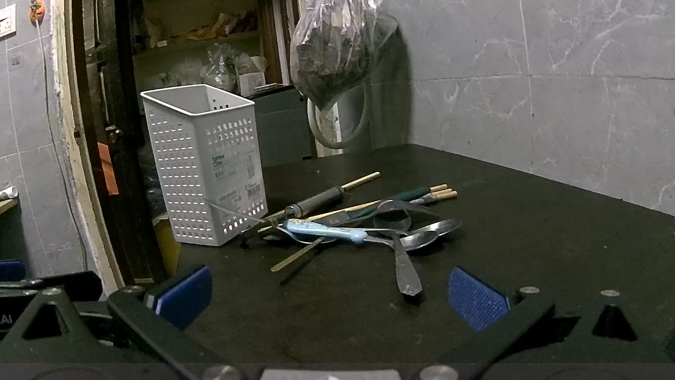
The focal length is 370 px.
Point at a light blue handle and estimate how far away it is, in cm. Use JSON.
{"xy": [296, 226], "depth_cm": 36.3}
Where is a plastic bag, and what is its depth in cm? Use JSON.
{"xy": [343, 29], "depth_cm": 69.6}
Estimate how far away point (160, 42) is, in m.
1.920
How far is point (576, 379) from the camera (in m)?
0.044
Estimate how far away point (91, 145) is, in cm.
92.4
